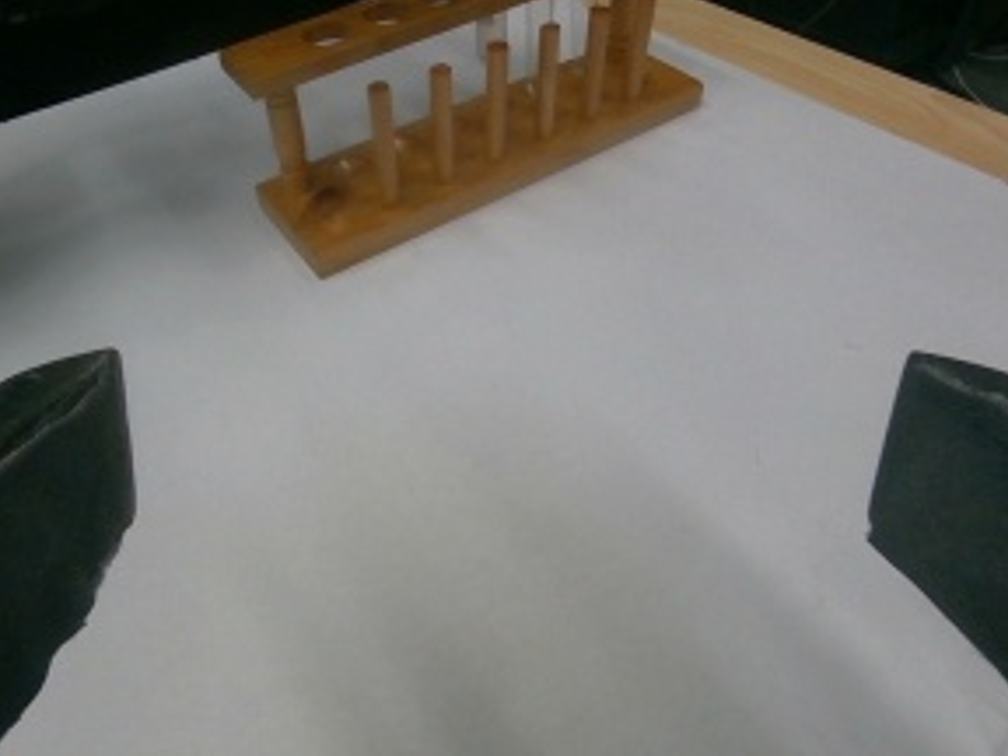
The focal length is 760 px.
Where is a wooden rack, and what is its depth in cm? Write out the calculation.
Pixel: (355, 201)
Endpoints: (281, 159), (648, 34)
Size in the image = √((648 - 281)² + (159 - 34)²) = 388 px
Real size ≈ 19.3 cm
Distance = focal length · real size / size in the image = 760 · 19.3 / 388 = 37.8 cm
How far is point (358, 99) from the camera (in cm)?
45.4
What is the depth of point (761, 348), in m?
0.299
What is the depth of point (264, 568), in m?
0.248
